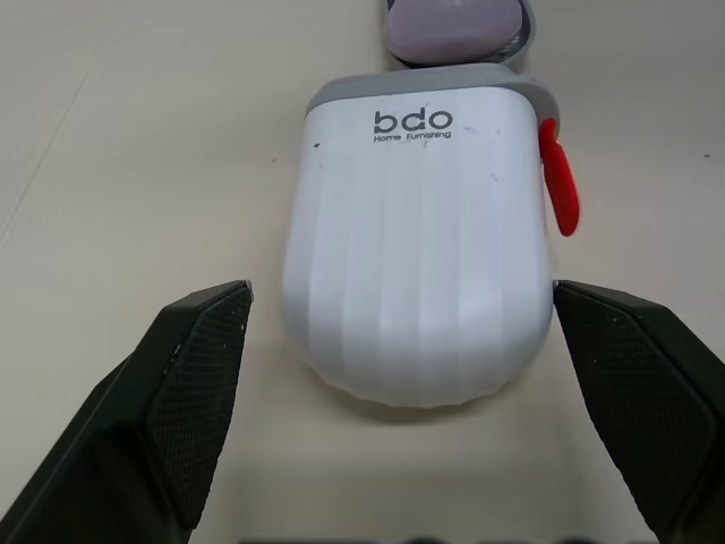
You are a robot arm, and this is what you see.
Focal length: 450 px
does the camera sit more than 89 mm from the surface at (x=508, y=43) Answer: yes
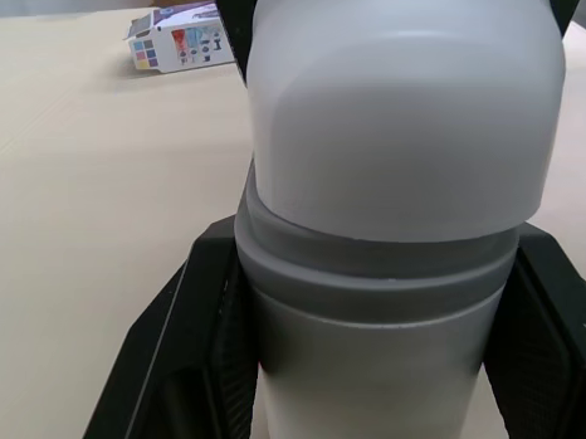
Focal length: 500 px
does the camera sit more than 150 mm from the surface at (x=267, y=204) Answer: no
